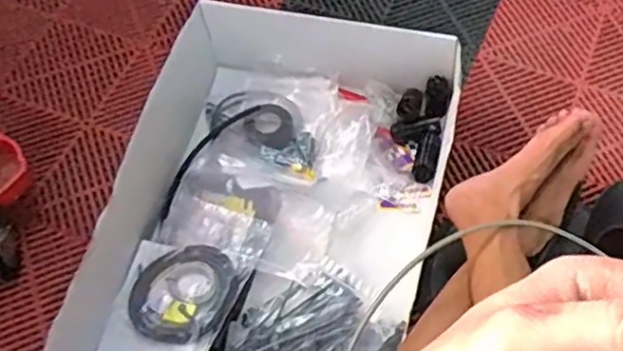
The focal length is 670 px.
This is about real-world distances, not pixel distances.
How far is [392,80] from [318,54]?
0.140 m

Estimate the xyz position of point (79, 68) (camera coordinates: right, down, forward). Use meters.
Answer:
(-0.430, -0.198, 1.346)

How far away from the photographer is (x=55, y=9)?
1.484m

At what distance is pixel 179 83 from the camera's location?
1.112 metres

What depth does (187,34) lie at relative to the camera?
44.99 inches

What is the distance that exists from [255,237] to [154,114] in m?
0.237

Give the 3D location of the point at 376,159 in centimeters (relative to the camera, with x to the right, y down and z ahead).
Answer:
(11.0, -2.7, 111.5)

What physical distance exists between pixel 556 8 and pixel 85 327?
101.5cm

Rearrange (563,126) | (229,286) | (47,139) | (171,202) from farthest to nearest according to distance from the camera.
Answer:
1. (47,139)
2. (171,202)
3. (229,286)
4. (563,126)

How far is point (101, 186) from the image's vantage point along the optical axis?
46.22 inches

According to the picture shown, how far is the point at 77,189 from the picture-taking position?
1151 millimetres

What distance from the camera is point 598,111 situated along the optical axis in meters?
1.151

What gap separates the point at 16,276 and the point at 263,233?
1.226 ft

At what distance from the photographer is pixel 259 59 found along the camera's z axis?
3.979 ft

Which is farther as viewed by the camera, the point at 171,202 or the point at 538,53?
the point at 538,53

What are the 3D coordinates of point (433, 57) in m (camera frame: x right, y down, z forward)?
(0.206, -0.197, 1.119)

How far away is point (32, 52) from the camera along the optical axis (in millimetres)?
1375

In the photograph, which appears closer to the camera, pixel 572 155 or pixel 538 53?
pixel 572 155

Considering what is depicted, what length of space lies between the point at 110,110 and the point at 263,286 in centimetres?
47.8

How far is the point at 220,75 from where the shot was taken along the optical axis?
121.0 centimetres

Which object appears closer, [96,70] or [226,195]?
[226,195]

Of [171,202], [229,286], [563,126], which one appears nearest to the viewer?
[563,126]

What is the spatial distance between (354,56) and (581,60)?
0.432 meters
